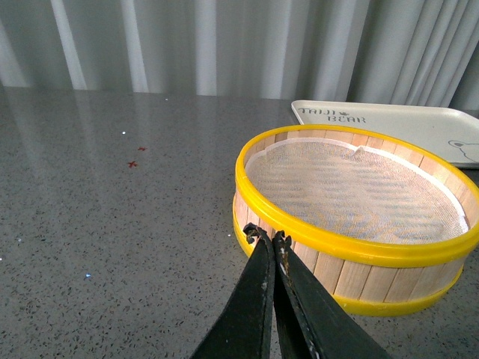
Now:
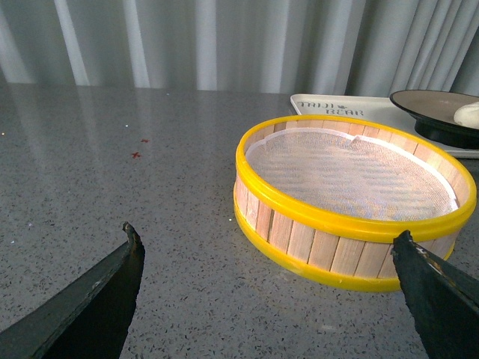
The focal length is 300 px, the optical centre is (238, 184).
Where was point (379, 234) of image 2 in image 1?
[386, 258]
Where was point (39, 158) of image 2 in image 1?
[32, 167]
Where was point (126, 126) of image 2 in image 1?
[123, 132]
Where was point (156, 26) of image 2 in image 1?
[155, 30]
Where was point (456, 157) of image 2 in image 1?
[462, 168]
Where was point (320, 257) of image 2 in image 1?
[324, 280]
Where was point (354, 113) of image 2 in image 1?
[356, 120]
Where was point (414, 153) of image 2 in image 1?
[419, 166]
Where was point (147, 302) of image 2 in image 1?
[141, 327]
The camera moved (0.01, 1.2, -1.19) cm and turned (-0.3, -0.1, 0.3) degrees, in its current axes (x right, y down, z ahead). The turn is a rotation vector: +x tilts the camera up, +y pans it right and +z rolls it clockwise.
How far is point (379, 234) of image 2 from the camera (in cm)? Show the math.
Match in image 1: (386, 258)
Lens distortion: small
With the camera's turn undone = (386, 258) rotated by (0.3, 0.1, -0.3) degrees = (387, 256)
Shift in y = 256 - 234 = 22 px
Pixels from centre = 256 - 184 = 72 px
Depth = (focal length * move down - pixels from centre * move ahead) / shift = (300 * 1.2 - 72 * (-1.19)) / 22 = (360 - (-85.68)) / 22 = 445.68 / 22 = 20.3 cm
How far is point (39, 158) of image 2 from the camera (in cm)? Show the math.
Match in image 1: (32, 167)
Lens distortion: small
With the camera's turn undone = (32, 167) rotated by (0.3, 0.1, -0.3) degrees = (33, 167)
Shift in y = 167 - 158 = 9 px, too small to triangulate
Estimated depth: about 40.1 cm
